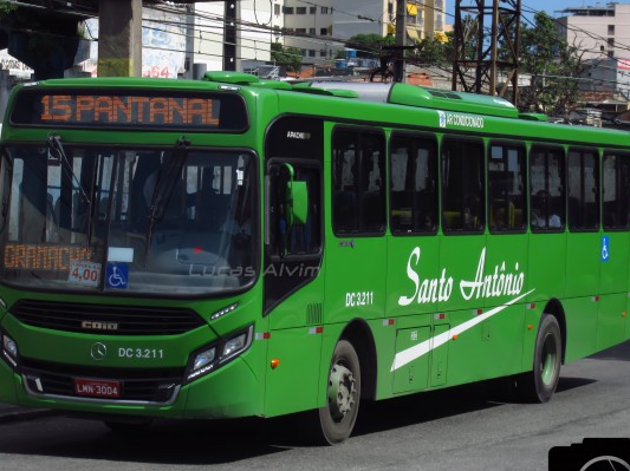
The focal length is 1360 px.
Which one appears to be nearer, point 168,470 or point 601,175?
point 168,470

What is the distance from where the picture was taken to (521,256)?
1530cm

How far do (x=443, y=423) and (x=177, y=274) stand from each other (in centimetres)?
450

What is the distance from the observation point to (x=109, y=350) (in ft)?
34.1

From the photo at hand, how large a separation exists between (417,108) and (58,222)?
13.4 feet

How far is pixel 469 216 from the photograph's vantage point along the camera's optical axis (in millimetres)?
14055

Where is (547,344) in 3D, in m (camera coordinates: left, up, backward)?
(-2.77, -1.29, -16.23)

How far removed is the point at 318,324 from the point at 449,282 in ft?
8.93

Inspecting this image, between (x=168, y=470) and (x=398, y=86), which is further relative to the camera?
(x=398, y=86)

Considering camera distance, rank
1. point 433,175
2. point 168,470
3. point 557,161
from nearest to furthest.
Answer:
1. point 168,470
2. point 433,175
3. point 557,161

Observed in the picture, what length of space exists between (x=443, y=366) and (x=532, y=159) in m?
3.14

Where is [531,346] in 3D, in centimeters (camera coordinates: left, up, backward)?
(-249, -128, -1568)

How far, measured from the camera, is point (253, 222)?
34.3 feet

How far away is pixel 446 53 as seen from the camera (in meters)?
77.8

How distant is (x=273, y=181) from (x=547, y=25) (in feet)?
183

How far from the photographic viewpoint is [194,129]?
10553mm

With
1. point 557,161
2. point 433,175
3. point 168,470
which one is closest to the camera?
point 168,470

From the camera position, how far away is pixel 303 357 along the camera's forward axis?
36.4 ft

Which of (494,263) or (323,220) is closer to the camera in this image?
(323,220)

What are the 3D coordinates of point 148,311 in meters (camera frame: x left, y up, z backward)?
(1.27, -0.57, -10.34)

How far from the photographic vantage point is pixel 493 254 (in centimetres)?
1459

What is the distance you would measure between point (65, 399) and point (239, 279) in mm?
1673

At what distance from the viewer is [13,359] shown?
10837mm
